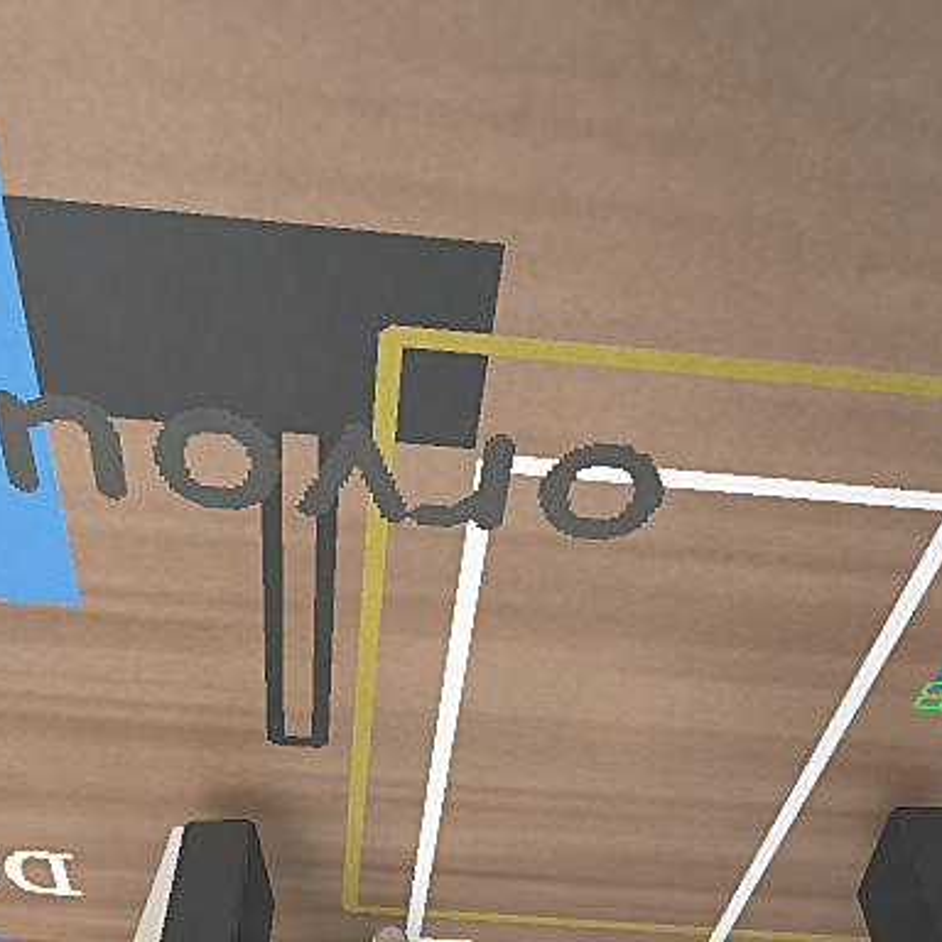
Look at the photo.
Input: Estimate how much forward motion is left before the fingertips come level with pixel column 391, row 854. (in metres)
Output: 0.005m
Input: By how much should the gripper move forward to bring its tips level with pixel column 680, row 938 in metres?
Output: 0.005m
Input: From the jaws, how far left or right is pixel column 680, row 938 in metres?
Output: right: 0.016m
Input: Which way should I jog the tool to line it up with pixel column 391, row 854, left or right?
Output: left
